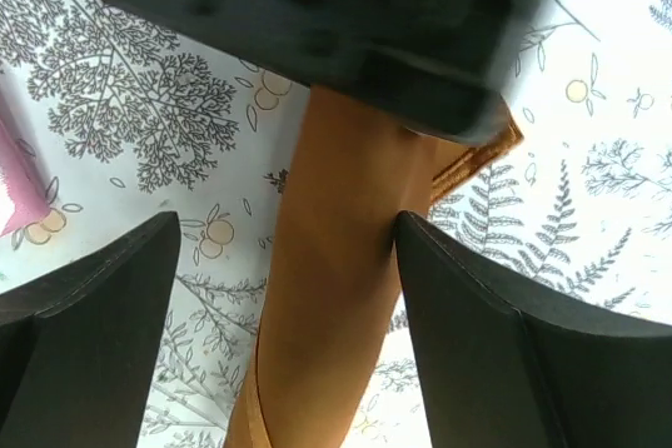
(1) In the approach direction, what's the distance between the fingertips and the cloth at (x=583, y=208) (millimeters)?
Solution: about 27 millimeters
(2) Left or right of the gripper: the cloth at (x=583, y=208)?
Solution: right
